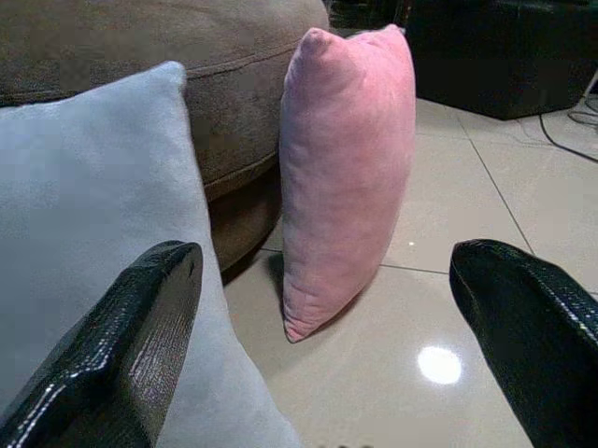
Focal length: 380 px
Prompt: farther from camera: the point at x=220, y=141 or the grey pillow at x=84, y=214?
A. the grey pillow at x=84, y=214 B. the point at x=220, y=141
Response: B

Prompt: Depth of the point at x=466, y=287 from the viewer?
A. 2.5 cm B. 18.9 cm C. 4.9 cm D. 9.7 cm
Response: D

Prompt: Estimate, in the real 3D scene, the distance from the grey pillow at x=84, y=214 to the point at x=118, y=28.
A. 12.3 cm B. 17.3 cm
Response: B

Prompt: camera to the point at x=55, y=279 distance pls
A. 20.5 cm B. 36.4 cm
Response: A

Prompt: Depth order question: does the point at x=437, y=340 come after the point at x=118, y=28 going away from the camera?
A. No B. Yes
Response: B

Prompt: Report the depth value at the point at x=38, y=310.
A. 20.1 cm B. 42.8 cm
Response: A

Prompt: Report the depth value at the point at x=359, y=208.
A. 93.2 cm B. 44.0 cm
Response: B

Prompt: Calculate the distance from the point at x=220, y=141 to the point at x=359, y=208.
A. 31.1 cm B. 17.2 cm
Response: B

